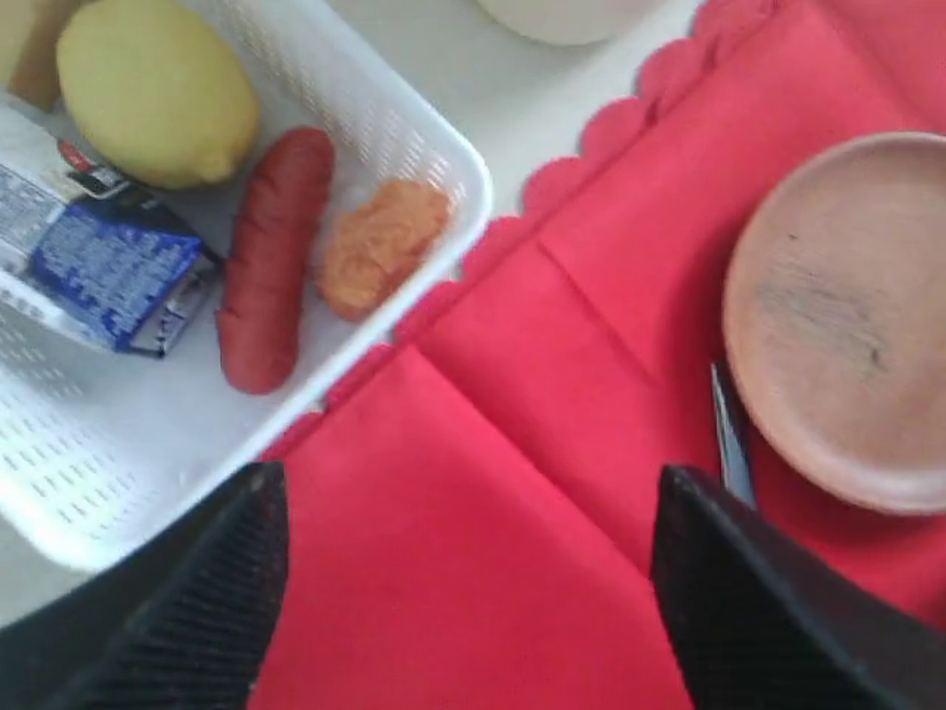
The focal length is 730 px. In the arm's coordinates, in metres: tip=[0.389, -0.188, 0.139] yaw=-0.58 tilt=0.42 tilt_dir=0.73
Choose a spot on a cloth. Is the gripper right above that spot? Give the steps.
Cloth: pixel (469, 479)
Where the gripper would land: (428, 427)
Gap right in the image ≈ 0.015 m
Gap up in the image ≈ -0.020 m
Image right, in the arm's axes = (cos(yaw), sin(yaw)) = (cos(-0.58), sin(-0.58)) = (0.836, -0.548)
Image up, in the arm's axes = (-sin(yaw), cos(yaw)) = (0.548, 0.836)
Move = gap right × image right + gap up × image up = 0.015 × (0.836, -0.548) + (-0.020) × (0.548, 0.836) = (0.002, -0.025) m
Goal = tip + move = (0.389, -0.188) + (0.002, -0.025) = (0.391, -0.213) m
Length of the move = √(0.002² + (-0.025)²) = 0.025 m
Lined up (within 0.02 m)? 0.025 ≥ 0.02, so no
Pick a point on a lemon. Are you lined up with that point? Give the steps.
Lemon: pixel (155, 89)
Where the gripper would land: (428, 427)
Gap right in the image ≈ -0.085 m
Gap up in the image ≈ 0.107 m
Image right, in the arm's axes = (cos(yaw), sin(yaw)) = (cos(-0.58), sin(-0.58)) = (0.836, -0.548)
Image up, in the arm's axes = (-sin(yaw), cos(yaw)) = (0.548, 0.836)
Move = gap right × image right + gap up × image up = -0.085 × (0.836, -0.548) + 0.107 × (0.548, 0.836) = (-0.012, 0.136) m
Goal = tip + move = (0.389, -0.188) + (-0.012, 0.136) = (0.377, -0.052) m
Length of the move = √((-0.012)² + 0.136²) = 0.137 m
Lined up (within 0.02 m)? 0.137 ≥ 0.02, so no
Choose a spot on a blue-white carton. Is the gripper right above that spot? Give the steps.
Blue-white carton: pixel (111, 259)
Where the gripper would land: (428, 427)
Gap right in the image ≈ -0.097 m
Gap up in the image ≈ 0.055 m
Image right, in the arm's axes = (cos(yaw), sin(yaw)) = (cos(-0.58), sin(-0.58)) = (0.836, -0.548)
Image up, in the arm's axes = (-sin(yaw), cos(yaw)) = (0.548, 0.836)
Move = gap right × image right + gap up × image up = -0.097 × (0.836, -0.548) + 0.055 × (0.548, 0.836) = (-0.051, 0.099) m
Goal = tip + move = (0.389, -0.188) + (-0.051, 0.099) = (0.338, -0.089) m
Length of the move = √((-0.051)² + 0.099²) = 0.111 m
Lined up (within 0.02 m)? 0.111 ≥ 0.02, so no
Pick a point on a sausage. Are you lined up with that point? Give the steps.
Sausage: pixel (274, 259)
Where the gripper would land: (428, 427)
Gap right in the image ≈ -0.053 m
Gap up in the image ≈ 0.059 m
Image right, in the arm's axes = (cos(yaw), sin(yaw)) = (cos(-0.58), sin(-0.58)) = (0.836, -0.548)
Image up, in the arm's axes = (-sin(yaw), cos(yaw)) = (0.548, 0.836)
Move = gap right × image right + gap up × image up = -0.053 × (0.836, -0.548) + 0.059 × (0.548, 0.836) = (-0.012, 0.078) m
Goal = tip + move = (0.389, -0.188) + (-0.012, 0.078) = (0.377, -0.110) m
Length of the move = √((-0.012)² + 0.078²) = 0.079 m
Lined up (within 0.02 m)? 0.079 ≥ 0.02, so no
